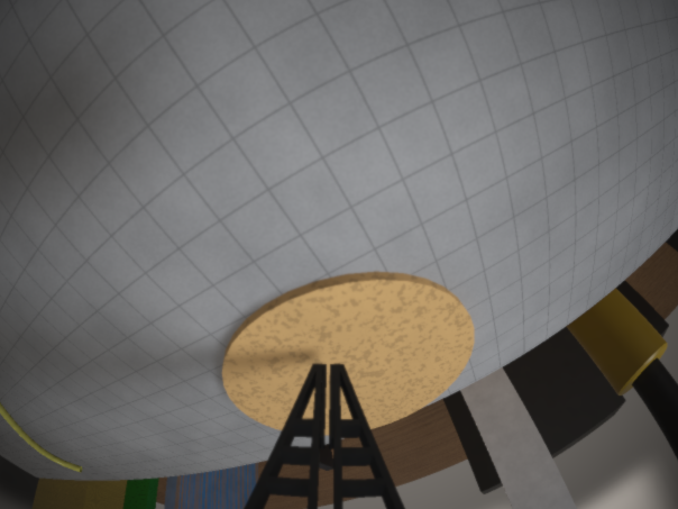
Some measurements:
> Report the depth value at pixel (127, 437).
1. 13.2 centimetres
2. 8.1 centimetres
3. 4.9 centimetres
1
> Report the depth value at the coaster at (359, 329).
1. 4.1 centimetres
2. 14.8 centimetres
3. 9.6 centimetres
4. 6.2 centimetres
3
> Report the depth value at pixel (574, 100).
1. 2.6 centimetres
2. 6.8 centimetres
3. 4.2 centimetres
2
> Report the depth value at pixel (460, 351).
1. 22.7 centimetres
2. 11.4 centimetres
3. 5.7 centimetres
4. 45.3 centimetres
2
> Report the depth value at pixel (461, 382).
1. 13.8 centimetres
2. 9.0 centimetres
1
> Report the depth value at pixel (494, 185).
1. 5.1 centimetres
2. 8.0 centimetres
2
